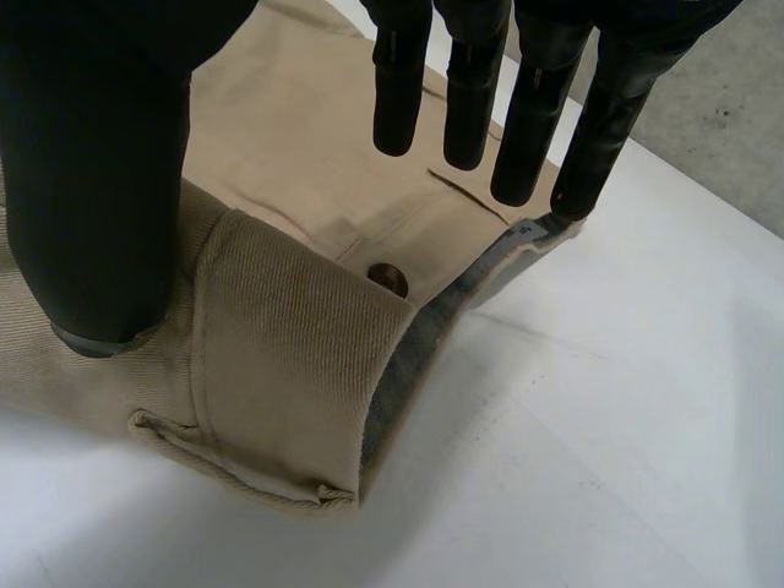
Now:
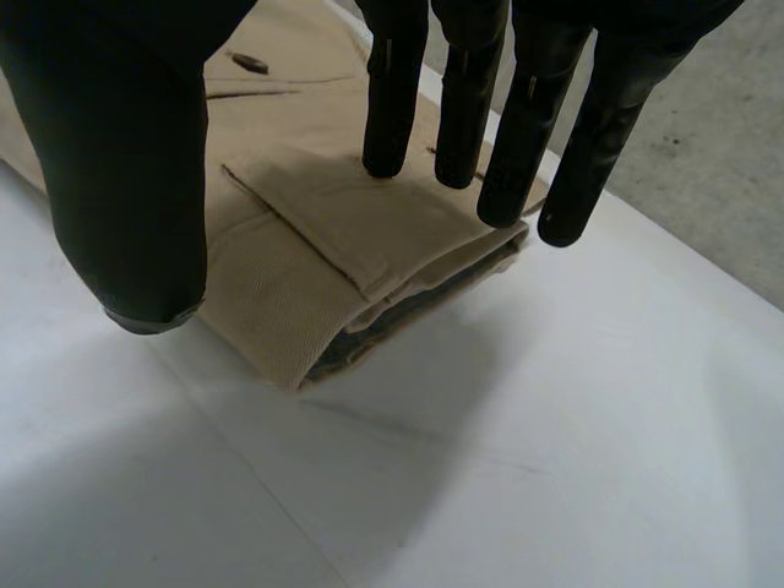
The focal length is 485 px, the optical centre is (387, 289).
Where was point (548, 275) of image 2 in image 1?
[608, 236]
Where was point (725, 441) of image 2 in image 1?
[736, 352]
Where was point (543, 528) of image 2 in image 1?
[607, 382]
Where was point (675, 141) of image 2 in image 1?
[725, 113]
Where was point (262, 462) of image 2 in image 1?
[462, 337]
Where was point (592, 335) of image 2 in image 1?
[641, 279]
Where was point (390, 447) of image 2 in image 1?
[521, 336]
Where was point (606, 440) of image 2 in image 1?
[648, 343]
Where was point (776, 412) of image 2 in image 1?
out of view
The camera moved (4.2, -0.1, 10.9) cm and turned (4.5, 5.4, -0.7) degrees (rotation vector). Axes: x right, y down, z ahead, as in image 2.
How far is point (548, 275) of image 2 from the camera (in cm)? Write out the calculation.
Same point in image 1: (608, 236)
Lens distortion: small
Corrected for the turn = (608, 236) rotated by (-4.5, -5.4, 0.7) degrees = (554, 278)
Disparity in x = 554 - 548 = 6 px, too small to triangulate
Depth by eye ≈ 26.9 cm
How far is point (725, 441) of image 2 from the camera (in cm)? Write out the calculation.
Same point in image 1: (736, 352)
Lens distortion: small
Corrected for the turn = (736, 352) rotated by (-4.5, -5.4, 0.7) degrees = (674, 390)
Disparity in x = 674 - 725 = -51 px
Pixels from centre = 674 - 387 = 287 px
Depth = (focal length * move right - pixels from centre * move ahead) / disparity = (485 * 4.2 - 287 * 10.9) / (-51) = (2037 - 3128.3) / (-51) = -1091.3 / (-51) = 21.4 cm
